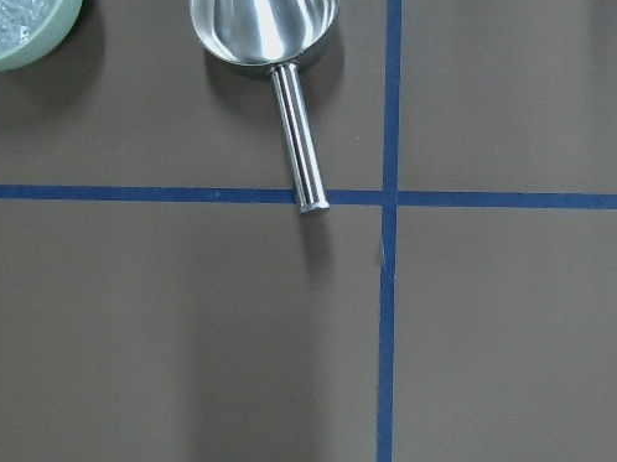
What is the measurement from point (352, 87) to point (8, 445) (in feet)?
1.122

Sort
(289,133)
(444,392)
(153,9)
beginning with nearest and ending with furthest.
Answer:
(289,133) → (444,392) → (153,9)

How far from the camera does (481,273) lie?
0.378 metres

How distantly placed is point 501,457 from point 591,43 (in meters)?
0.283

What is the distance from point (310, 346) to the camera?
0.388 metres

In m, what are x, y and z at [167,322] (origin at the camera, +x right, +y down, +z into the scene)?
(-0.096, 0.063, 0.399)

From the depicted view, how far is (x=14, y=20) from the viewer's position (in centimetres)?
38.4

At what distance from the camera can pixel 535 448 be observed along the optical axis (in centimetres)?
36.7

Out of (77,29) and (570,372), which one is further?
(77,29)

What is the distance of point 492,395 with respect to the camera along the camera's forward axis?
14.66 inches

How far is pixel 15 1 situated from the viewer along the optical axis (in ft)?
1.265

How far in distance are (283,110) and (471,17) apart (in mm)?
152

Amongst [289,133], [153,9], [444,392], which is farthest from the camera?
[153,9]

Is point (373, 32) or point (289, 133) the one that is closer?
point (289, 133)

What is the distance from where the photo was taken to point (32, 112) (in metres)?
0.419

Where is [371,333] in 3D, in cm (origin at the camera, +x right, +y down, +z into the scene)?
(4.2, 6.9, 38.3)

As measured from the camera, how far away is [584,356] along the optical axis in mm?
367

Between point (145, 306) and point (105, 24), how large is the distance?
0.203 meters

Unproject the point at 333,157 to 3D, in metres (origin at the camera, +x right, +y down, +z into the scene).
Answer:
(0.018, -0.050, 0.393)

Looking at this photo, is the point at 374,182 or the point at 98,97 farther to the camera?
the point at 98,97

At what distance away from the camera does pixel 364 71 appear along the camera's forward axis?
39.4 centimetres

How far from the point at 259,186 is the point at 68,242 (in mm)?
140

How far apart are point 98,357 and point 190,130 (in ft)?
0.553
